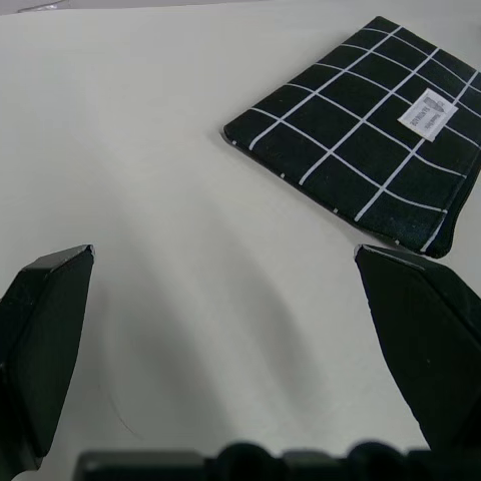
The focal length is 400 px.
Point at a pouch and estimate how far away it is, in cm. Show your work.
Position in the image: (374, 135)
Opposite edges: (292, 79), (476, 179)
Apparent size = sqrt((476 - 292)^2 + (179 - 79)^2) = 209 px
Physical size ≈ 12.8 cm
Depth = focal length * physical size / apparent size = 400 * 12.8 / 209 = 24.5 cm
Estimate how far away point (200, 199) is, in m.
0.20
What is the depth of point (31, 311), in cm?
6.5
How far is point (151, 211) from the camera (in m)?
0.19
